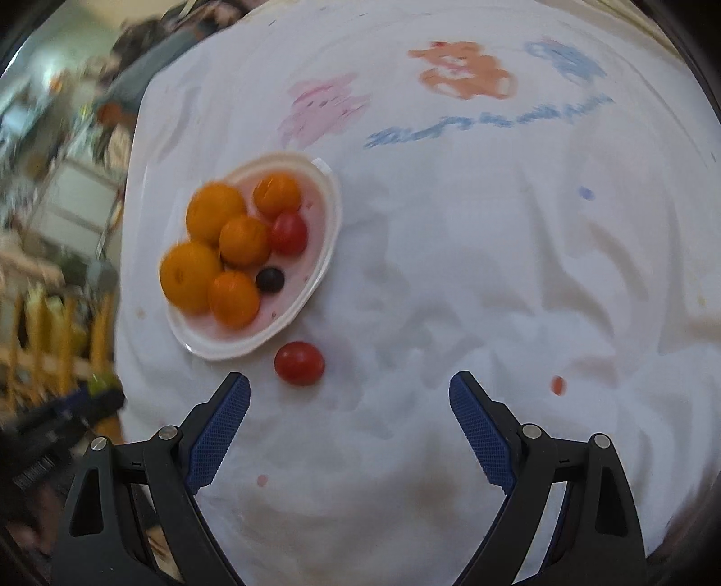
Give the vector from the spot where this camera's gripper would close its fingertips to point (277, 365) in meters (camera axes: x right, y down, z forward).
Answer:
(-0.048, 0.006, 0.043)

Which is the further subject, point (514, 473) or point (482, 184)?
point (482, 184)

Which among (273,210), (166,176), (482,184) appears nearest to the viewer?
(482,184)

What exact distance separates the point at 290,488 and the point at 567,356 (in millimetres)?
191

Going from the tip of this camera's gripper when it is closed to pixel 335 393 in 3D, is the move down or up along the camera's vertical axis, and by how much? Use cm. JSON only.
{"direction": "down", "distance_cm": 2.4}

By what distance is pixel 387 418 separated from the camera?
0.153 m

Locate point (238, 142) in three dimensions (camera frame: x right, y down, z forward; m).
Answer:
(-0.139, -0.195, 0.286)

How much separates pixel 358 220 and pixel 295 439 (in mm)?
163

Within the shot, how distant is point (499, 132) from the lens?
17.2 centimetres

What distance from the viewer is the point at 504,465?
0.061 m

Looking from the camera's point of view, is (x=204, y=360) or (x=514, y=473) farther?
(x=204, y=360)

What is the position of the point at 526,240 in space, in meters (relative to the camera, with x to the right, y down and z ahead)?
(0.113, -0.038, 0.149)

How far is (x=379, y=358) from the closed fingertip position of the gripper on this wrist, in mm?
43

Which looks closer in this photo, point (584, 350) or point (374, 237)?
point (584, 350)

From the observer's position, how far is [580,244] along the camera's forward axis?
130 mm

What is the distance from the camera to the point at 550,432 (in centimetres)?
10.5

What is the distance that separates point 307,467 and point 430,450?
0.264ft

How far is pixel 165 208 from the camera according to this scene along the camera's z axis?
0.953 ft

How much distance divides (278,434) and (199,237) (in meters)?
0.174

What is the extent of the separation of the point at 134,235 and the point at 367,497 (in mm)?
376

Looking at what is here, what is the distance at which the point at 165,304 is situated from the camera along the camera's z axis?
0.797 feet

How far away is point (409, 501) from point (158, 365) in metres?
0.249

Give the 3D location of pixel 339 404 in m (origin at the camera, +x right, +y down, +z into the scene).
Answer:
(-0.007, 0.067, 0.169)

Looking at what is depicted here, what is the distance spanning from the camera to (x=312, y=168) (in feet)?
0.697

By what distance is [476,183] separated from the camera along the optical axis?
0.557 feet

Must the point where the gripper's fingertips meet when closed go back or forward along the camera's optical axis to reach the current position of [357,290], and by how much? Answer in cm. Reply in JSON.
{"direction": "forward", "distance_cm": 5.8}

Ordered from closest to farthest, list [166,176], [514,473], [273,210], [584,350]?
[514,473] → [584,350] → [273,210] → [166,176]
